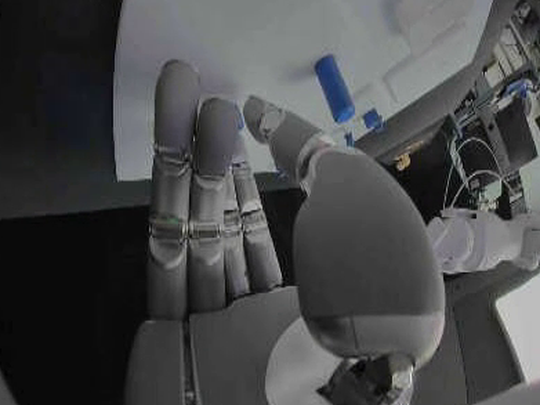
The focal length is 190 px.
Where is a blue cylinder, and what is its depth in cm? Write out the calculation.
Pixel: (340, 102)
Edge pixels: (323, 58), (346, 119)
Size in the image = sqrt((346 - 323)^2 + (119 - 58)^2) = 65 px
Real size: about 3.9 cm
Distance from the camera = focal length * real size / size in the image = 190 * 3.9 / 65 = 11.4 cm
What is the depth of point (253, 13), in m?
0.08
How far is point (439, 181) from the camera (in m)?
2.10
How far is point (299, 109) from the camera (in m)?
0.18
